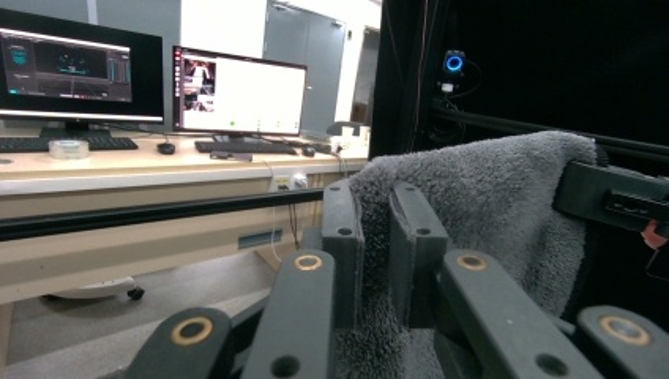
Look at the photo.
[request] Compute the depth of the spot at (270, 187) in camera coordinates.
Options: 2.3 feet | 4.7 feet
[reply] 4.7 feet
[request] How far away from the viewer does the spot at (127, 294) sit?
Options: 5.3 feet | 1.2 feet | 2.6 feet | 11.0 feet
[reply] 5.3 feet
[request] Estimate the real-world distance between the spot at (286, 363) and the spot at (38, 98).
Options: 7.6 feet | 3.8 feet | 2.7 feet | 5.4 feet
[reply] 5.4 feet
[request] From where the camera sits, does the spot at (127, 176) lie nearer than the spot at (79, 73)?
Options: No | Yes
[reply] Yes
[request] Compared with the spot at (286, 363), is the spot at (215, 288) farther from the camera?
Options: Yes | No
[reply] Yes
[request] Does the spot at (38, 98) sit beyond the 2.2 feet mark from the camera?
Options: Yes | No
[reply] Yes
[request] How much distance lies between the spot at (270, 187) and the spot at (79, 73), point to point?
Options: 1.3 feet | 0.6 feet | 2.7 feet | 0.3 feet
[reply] 2.7 feet
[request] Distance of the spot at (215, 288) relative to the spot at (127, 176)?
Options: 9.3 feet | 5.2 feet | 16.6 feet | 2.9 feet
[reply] 2.9 feet
